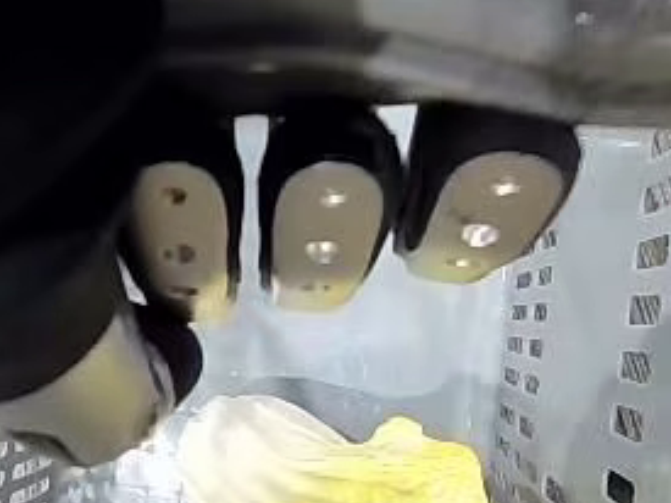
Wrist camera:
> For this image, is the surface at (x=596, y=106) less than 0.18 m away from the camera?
yes
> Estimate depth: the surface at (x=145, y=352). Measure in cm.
Around 9.5 cm.
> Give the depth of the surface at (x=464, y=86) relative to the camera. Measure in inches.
It's about 3.0 in away.
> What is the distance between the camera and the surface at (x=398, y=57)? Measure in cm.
7.2 cm.
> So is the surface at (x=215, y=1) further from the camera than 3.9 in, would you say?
no
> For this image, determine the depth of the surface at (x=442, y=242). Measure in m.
I'd estimate 0.099 m.
